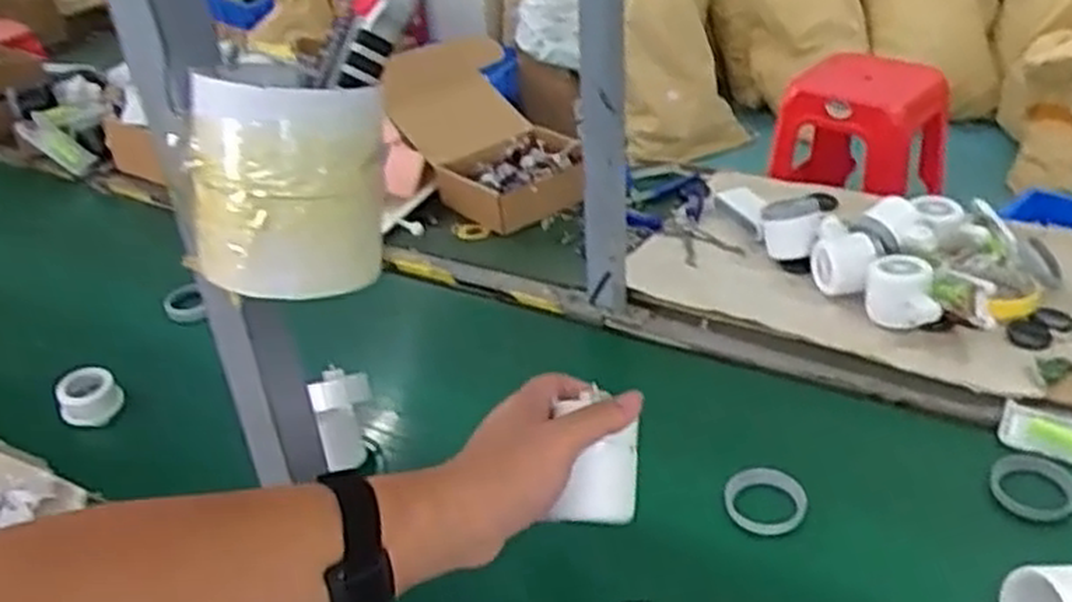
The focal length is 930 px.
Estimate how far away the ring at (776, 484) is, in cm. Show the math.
Edges: (723, 502), (808, 502)
Actual size ≈ 6.5 cm
Size in the image = 808 - 723 = 85 px
Distance from the camera = focal length * actual size / size in the image = 930 * 6.5 / 85 = 71.1 cm
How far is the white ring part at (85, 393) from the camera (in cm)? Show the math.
Edges: (54, 396), (125, 396)
Actual size ≈ 6.8 cm
Size in the image = 125 - 54 = 71 px
Distance from the camera = focal length * actual size / size in the image = 930 * 6.8 / 71 = 89.1 cm
